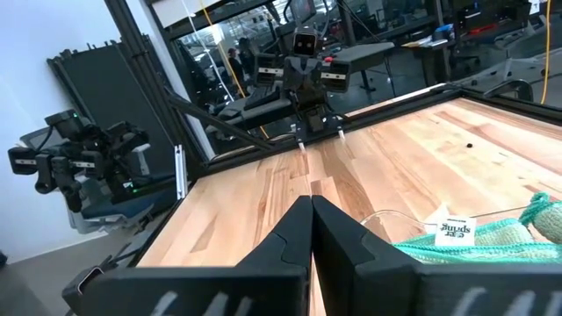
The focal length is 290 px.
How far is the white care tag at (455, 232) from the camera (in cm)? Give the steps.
Actual size ≈ 1.9 cm
Edge pixels: (455, 216), (455, 245)
Apparent size = 245 - 216 = 29 px
Distance = focal length × actual size / apparent size = 290 × 1.9 / 29 = 19.0 cm
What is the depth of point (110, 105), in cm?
257.9
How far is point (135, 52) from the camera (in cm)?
68.4
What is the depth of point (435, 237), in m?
0.20
